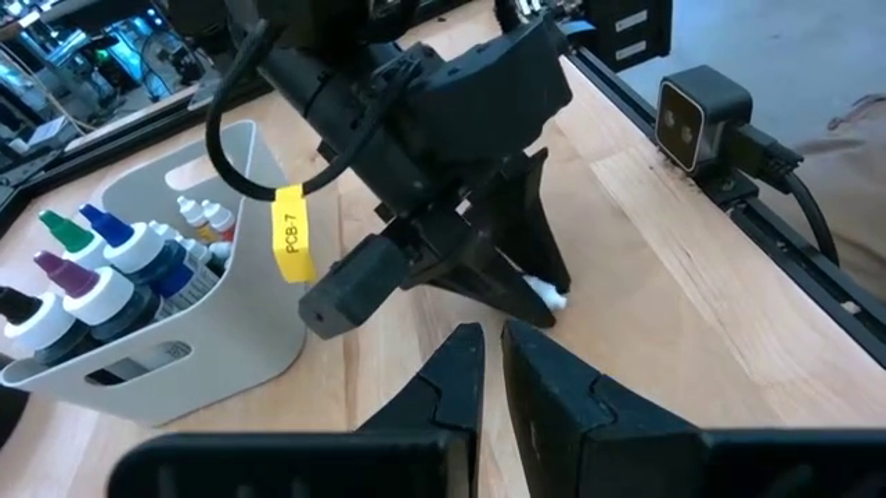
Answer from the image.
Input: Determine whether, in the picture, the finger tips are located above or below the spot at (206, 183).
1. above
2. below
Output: 2
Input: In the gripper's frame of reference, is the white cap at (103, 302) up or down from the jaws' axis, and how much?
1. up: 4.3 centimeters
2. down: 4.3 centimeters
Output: 2
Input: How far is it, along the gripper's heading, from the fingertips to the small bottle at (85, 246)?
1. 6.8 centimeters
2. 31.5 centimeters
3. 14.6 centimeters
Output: 3
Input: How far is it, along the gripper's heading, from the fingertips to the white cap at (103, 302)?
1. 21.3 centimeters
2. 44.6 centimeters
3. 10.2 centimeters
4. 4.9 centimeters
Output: 3
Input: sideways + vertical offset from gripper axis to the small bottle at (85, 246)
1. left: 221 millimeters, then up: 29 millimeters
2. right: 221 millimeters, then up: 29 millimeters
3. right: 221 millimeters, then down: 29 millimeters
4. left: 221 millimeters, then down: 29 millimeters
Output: 4
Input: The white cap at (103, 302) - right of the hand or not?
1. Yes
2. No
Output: 2
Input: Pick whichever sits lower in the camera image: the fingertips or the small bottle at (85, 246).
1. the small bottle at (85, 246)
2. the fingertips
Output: 2
